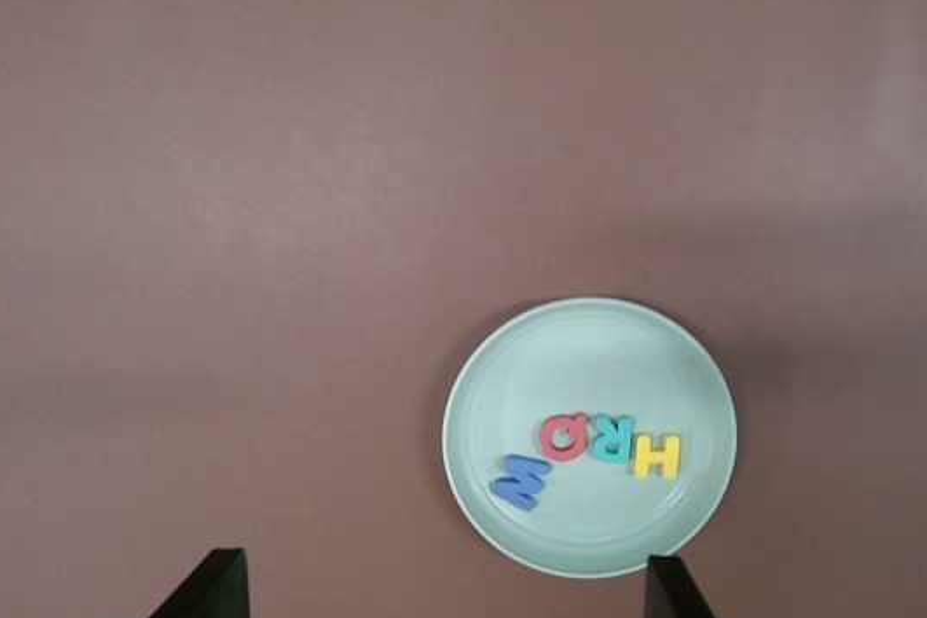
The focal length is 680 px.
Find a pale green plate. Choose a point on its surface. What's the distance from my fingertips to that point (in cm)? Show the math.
Where the fingertips would meet: at (448, 589), depth ≈ 16.4 cm
Pale green plate: at (592, 357), depth ≈ 47.5 cm
Forward = object depth - fingertip depth = 47.5 - 16.4 = 31.1 cm
Right of the fingertips ≈ 8.2 cm
Down from the fingertips ≈ -4.6 cm
Straight-line distance = √(forward² + right² + down²) = √(31.1² + 8.2² + (-4.6)²) = 32.5 cm
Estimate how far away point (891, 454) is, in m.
0.485
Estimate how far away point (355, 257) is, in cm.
47.1
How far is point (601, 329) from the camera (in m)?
0.469
